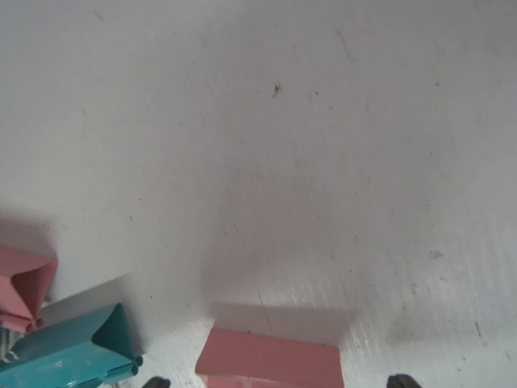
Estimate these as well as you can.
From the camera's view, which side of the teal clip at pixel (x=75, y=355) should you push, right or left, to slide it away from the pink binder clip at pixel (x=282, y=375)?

Right

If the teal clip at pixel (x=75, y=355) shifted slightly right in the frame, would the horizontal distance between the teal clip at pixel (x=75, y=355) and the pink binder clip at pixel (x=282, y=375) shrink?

Yes

